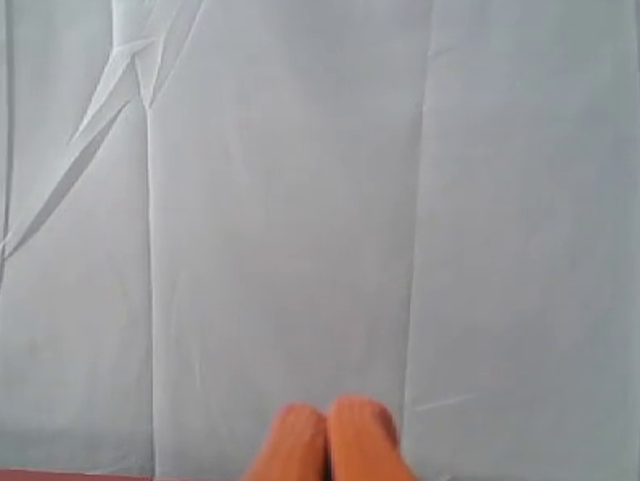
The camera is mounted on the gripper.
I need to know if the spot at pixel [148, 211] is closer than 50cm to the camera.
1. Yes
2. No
2.
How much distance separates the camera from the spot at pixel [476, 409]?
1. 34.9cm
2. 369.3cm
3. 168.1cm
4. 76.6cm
4.
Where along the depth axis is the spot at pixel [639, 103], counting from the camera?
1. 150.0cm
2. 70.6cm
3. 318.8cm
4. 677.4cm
2.
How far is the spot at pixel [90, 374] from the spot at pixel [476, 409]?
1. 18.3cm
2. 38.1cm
2.
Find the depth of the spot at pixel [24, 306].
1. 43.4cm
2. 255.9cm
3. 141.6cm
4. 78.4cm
4.
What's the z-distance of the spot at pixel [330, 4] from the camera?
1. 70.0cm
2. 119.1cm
1.
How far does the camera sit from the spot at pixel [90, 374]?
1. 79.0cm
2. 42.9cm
1.
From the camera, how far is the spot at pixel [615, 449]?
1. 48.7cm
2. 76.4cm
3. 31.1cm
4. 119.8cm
2.
